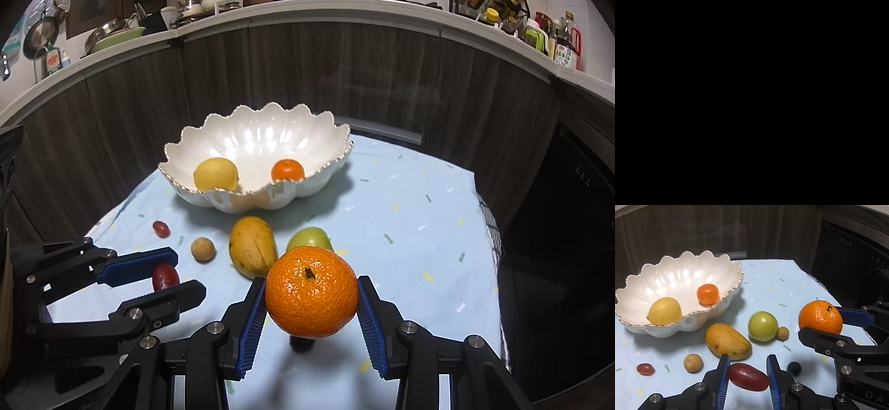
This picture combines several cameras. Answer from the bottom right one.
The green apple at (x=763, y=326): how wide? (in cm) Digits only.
4.7
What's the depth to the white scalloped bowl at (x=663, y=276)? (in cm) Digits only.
35.0
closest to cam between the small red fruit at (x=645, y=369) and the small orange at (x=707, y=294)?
small red fruit
